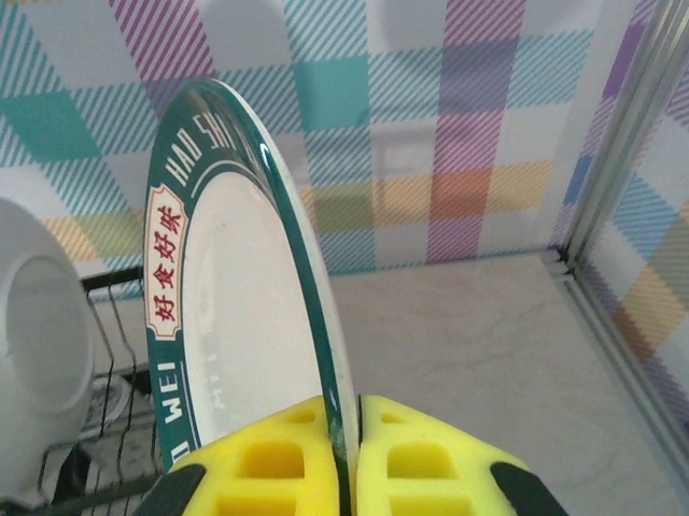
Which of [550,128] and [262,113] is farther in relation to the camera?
[550,128]

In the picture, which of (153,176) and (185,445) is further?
(185,445)

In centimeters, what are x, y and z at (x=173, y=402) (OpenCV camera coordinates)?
(-8.7, 7.6, 22.2)

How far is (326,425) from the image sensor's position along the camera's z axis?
75 mm

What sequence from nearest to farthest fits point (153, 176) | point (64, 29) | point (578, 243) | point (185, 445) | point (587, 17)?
1. point (153, 176)
2. point (185, 445)
3. point (64, 29)
4. point (587, 17)
5. point (578, 243)

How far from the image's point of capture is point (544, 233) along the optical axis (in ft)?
2.328

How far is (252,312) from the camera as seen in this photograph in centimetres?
17.4

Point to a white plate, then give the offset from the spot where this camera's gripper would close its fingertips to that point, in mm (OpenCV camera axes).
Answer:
(42, 343), offset (-206, 23, 196)

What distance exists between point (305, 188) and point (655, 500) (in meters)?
0.550

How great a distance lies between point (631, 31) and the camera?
0.492 m

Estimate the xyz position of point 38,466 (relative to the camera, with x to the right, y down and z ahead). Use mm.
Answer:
(-196, 135, 273)

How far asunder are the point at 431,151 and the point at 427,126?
3.8 cm

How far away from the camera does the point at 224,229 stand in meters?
0.179

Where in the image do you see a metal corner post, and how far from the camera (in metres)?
(619, 183), 0.600 metres

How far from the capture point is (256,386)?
0.182 meters

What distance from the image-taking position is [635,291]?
607 mm

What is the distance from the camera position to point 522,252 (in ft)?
2.410

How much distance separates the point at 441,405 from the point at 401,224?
278mm

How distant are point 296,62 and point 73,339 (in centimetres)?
36.5
